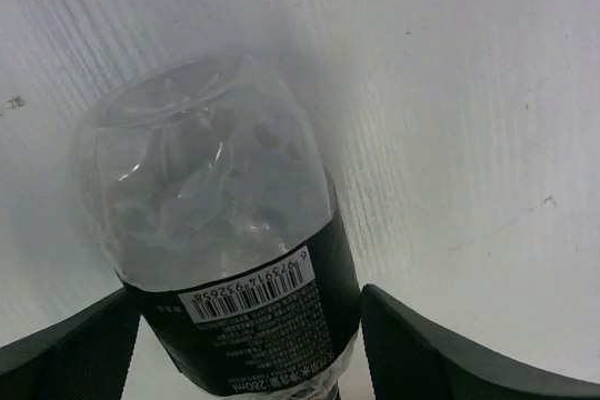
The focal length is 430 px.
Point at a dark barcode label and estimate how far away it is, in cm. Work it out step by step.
Location: (245, 293)
Endpoints: (188, 312), (311, 266)
Apparent size = sqrt((311 - 188)^2 + (312 - 266)^2) = 131 px
True size: about 3.3 cm
Depth = focal length * true size / apparent size = 430 * 3.3 / 131 = 10.8 cm
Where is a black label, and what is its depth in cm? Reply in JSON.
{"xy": [262, 329], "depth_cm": 11.0}
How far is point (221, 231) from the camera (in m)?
0.10
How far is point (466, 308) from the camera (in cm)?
17.6
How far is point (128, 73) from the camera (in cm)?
13.1
